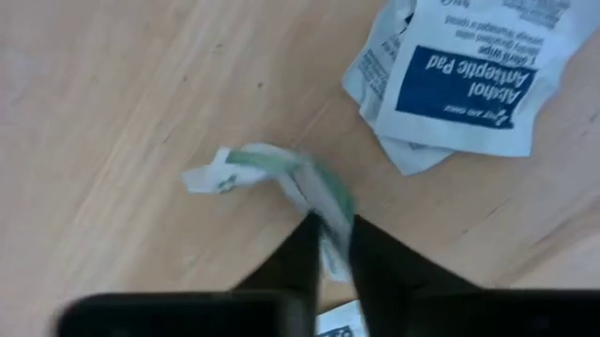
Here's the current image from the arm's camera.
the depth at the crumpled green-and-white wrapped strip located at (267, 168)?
96 millimeters

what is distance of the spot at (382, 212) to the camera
104 millimeters

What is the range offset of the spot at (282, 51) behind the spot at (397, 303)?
24 millimeters

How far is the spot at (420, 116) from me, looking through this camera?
88 millimeters

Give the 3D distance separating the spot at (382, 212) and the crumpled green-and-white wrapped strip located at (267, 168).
42 millimeters

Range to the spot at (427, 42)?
81 millimeters

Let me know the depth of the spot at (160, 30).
85 millimeters

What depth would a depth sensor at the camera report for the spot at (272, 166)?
96 millimeters

